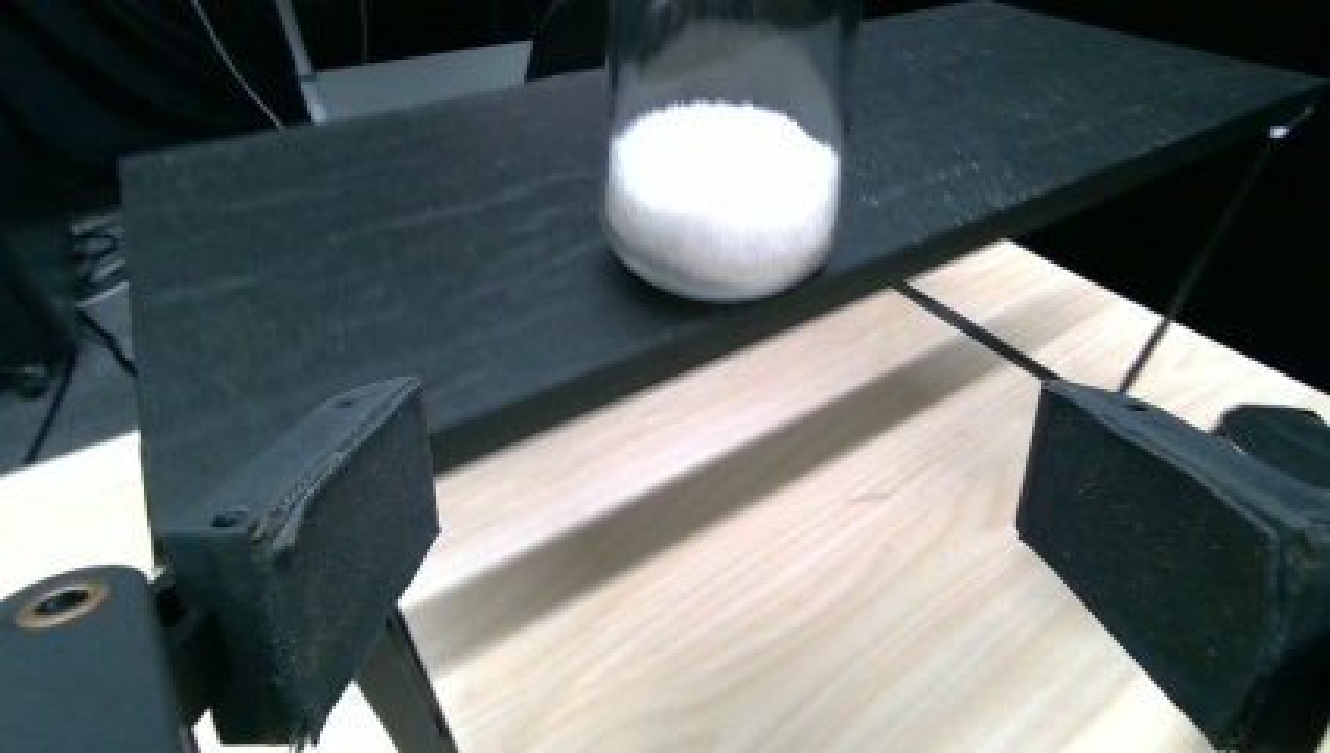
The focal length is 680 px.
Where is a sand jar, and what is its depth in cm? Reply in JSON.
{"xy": [726, 67], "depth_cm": 14.7}
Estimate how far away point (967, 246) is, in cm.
23.0
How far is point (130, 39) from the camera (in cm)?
164.5
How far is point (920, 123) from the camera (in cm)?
28.6
